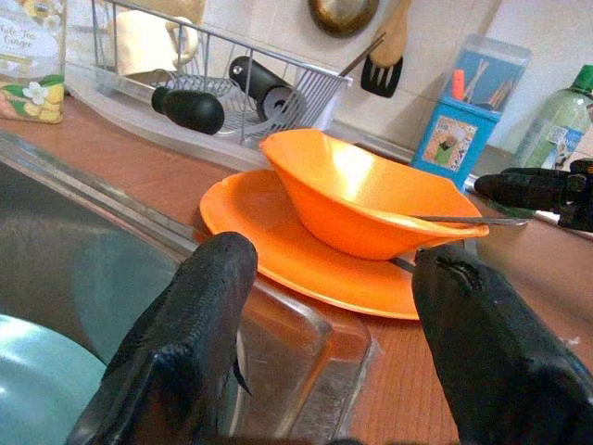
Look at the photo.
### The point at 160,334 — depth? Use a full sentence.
The range from the camera to the point at 160,334 is 2.4 inches.

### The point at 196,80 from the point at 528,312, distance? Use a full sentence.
The real-world distance between the point at 196,80 and the point at 528,312 is approximately 20.7 inches.

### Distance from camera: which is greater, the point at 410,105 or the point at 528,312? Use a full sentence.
Ranking the point at 410,105 and the point at 528,312 by depth, the farther comes out as the point at 410,105.

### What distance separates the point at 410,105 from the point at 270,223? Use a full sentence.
In the real scene, the point at 410,105 and the point at 270,223 are separated by 22.1 inches, point to point.

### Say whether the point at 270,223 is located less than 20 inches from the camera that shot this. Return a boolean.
true

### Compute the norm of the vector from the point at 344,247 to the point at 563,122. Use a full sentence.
In the real scene, the point at 344,247 and the point at 563,122 are separated by 19.6 inches, point to point.

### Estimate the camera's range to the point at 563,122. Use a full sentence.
The estimated depth of the point at 563,122 from the camera is 21.7 inches.

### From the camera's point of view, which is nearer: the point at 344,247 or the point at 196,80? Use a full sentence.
Comparing the point at 344,247 with the point at 196,80, the nearer to the camera is the point at 344,247.

